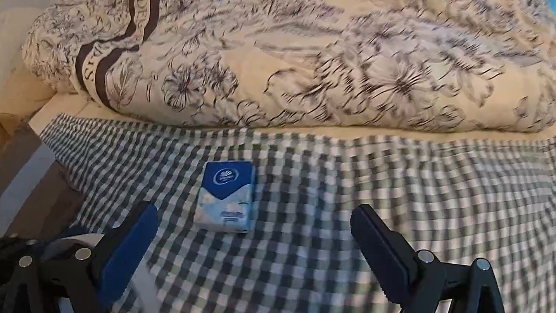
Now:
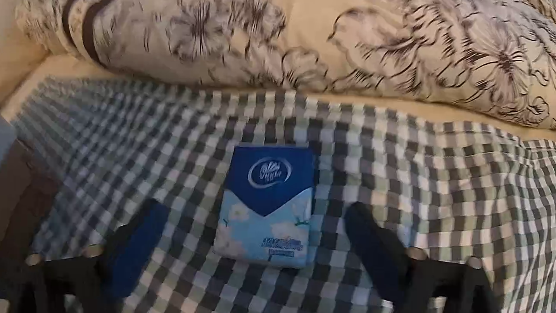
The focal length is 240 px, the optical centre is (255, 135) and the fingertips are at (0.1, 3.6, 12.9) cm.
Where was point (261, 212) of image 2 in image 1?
[220, 198]
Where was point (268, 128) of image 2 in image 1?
[230, 152]
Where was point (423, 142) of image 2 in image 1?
[334, 154]
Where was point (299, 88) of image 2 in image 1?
[250, 125]
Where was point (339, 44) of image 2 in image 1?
[271, 95]
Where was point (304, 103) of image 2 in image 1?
[252, 135]
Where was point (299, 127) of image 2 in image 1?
[247, 150]
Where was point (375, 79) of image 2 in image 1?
[299, 115]
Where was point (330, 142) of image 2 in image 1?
[265, 158]
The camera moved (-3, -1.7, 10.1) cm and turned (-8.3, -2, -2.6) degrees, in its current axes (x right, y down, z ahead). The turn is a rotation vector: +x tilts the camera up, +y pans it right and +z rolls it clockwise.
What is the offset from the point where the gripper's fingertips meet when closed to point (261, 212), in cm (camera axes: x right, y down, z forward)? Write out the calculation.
Same point in image 1: (220, 198)
Lens distortion: small
Without the rotation = (220, 198) rotated by (8.3, 2, 2.6) degrees = (227, 160)
Parallax in y = 160 - 212 = -52 px
Pixels from centre = 160 - 135 = 25 px
Depth = (focal length * move down - pixels from centre * move ahead) / parallax = (240 * (-1.7) - 25 * 10.1) / (-52) = (-408 - 252.5) / (-52) = -660.5 / (-52) = 12.7 cm
Right of the camera = (x - centre x) * depth / focal length = (261 - 255) * 12.7 / 240 = 0.3 cm
Down from the camera = (y - centre y) * depth / focal length = (212 - 135) * 12.7 / 240 = 4.1 cm
From the fingertips = (right, down, depth) - fingertips = (0.3, 4.1, 12.7) - (0.1, 3.6, 12.9) = (0.2, 0.5, -0.2) cm
Between the fingers? yes
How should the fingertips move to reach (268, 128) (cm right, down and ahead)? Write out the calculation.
Same point in image 1: (230, 152)
Lens distortion: small
Without the rotation = (230, 152) rotated by (8.3, 2, 2.6) degrees = (238, 116)
Parallax in x = 238 - 268 = -30 px
Pixels from centre = 238 - 255 = -17 px
Depth = (focal length * move right - pixels from centre * move ahead) / parallax = (240 * (-3) - (-17) * 10.1) / (-30) = (-720 - (-171.7)) / (-30) = -548.3 / (-30) = 18.3 cm
Right of the camera = (x - centre x) * depth / focal length = (268 - 255) * 18.3 / 240 = 1.0 cm
Down from the camera = (y - centre y) * depth / focal length = (128 - 135) * 18.3 / 240 = -0.5 cm
From the fingertips = (right, down, depth) - fingertips = (1.0, -0.5, 18.3) - (0.1, 3.6, 12.9) = (0.9, -4.1, 5.4) cm
Between the fingers? no
